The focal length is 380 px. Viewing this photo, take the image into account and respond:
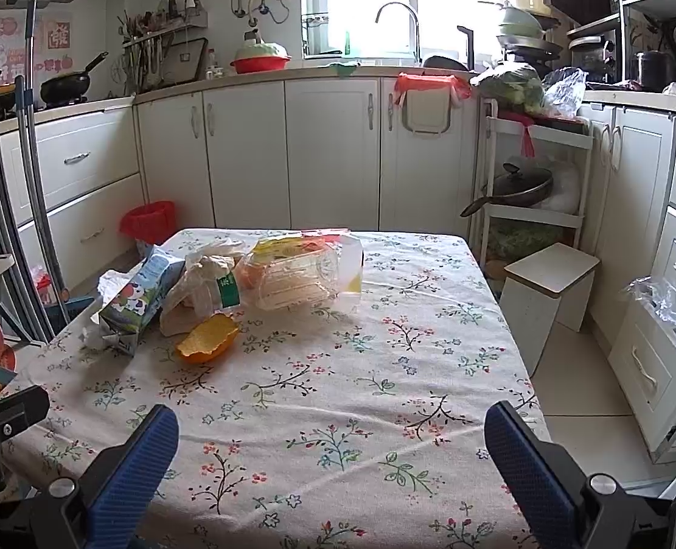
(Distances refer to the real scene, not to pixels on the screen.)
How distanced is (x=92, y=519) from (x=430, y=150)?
142.0cm

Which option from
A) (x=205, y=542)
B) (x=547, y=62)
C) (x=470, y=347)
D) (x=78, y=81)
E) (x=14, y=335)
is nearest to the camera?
(x=205, y=542)

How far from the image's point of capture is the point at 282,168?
4.816 ft

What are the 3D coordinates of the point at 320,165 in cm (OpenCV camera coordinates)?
(-6.5, -42.8, 143.4)

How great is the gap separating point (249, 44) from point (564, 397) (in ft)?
6.287

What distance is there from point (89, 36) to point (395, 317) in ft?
7.696

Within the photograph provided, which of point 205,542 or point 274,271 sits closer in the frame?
point 205,542

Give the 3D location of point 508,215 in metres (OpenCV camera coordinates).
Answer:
(0.550, -0.199, 1.118)

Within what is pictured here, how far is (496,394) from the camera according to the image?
27.1cm

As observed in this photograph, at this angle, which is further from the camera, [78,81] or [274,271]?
[78,81]

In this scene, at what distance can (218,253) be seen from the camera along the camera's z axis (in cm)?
41.0

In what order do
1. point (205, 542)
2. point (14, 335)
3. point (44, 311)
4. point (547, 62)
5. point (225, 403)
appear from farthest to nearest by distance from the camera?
point (547, 62) > point (44, 311) > point (14, 335) > point (225, 403) > point (205, 542)

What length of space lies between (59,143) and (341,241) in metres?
1.300

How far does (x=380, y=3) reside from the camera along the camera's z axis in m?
1.587

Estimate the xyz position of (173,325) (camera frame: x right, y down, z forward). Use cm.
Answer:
(-17.1, 5.1, 35.9)

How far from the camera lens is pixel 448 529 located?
169 mm

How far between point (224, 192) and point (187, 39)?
3.328 feet

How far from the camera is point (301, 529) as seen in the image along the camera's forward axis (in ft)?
0.574

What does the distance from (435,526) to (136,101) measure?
6.064 feet

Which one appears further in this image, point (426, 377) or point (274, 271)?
point (274, 271)

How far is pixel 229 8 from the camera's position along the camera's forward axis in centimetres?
161.4

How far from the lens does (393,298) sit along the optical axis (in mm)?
421

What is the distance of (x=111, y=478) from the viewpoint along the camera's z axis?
67mm
